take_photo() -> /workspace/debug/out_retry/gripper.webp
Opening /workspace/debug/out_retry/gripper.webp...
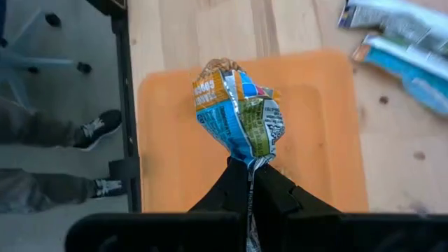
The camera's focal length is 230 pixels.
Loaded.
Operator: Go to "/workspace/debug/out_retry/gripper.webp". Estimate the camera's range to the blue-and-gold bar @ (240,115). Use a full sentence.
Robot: The estimated depth of the blue-and-gold bar @ (240,115) from the camera is 8.6 centimeters.
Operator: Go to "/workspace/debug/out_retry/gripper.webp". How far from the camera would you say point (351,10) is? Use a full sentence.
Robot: Measured from the camera, point (351,10) is 23.2 centimeters away.
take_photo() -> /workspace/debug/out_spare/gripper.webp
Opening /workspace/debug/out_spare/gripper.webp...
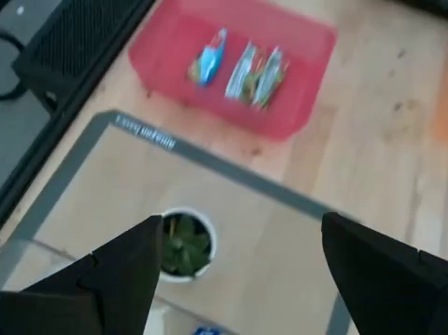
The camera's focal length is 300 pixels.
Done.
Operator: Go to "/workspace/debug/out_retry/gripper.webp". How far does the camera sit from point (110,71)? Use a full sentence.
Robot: The range from the camera to point (110,71) is 125.5 centimeters.
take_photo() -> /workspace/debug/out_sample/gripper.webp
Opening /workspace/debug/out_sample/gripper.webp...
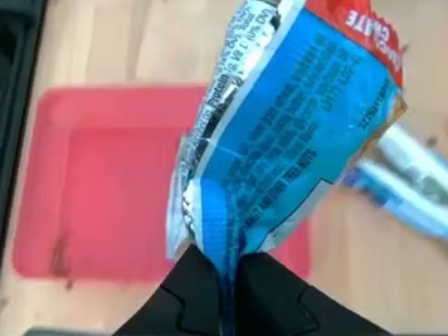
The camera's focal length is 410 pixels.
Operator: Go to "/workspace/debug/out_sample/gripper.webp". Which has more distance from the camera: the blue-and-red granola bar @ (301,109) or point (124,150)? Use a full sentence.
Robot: For point (124,150) versus the blue-and-red granola bar @ (301,109), the deeper object is point (124,150).
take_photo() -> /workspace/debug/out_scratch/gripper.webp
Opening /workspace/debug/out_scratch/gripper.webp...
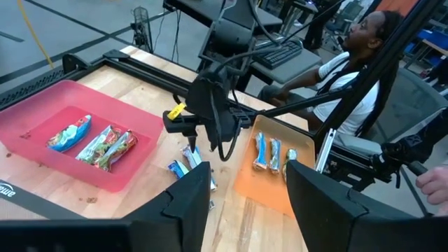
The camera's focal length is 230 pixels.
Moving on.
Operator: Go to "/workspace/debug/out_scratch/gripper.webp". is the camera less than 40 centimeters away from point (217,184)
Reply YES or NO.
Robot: NO.
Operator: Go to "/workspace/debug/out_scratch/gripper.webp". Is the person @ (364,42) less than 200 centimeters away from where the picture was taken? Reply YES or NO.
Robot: YES.
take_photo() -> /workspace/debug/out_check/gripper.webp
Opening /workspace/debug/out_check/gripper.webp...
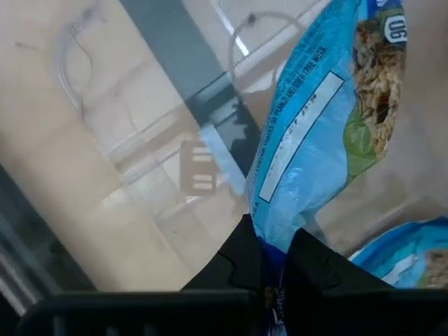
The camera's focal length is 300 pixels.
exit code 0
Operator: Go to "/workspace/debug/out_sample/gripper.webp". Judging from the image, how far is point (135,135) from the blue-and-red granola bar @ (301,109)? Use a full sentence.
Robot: Measured point to point, point (135,135) and the blue-and-red granola bar @ (301,109) are 38.0 centimeters apart.
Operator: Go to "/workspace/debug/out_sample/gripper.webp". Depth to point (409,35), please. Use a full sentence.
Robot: In camera coordinates, point (409,35) has a depth of 49.1 centimeters.
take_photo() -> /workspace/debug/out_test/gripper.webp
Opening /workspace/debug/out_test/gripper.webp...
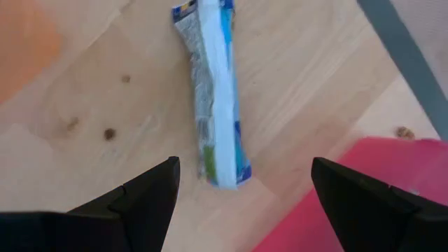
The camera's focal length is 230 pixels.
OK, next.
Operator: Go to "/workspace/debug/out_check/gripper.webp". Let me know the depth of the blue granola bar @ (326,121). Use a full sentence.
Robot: Looking through the camera, the blue granola bar @ (326,121) is about 7.7 centimeters away.
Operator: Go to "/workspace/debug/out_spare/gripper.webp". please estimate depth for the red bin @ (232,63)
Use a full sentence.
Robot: The picture puts the red bin @ (232,63) at a depth of 48.0 centimeters.
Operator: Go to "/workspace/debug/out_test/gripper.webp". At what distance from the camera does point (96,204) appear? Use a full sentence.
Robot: The scene depth at point (96,204) is 6.1 centimeters.
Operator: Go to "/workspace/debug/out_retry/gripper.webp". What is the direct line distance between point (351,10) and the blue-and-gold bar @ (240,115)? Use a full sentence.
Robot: In the real scene, point (351,10) and the blue-and-gold bar @ (240,115) are separated by 22.5 centimeters, point to point.
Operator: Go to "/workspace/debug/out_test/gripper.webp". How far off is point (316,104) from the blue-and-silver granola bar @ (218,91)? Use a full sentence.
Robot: The segment joining the blue-and-silver granola bar @ (218,91) and point (316,104) has a length of 9.4 centimeters.
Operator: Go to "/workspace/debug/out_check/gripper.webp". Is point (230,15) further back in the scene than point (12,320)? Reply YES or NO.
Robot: NO.
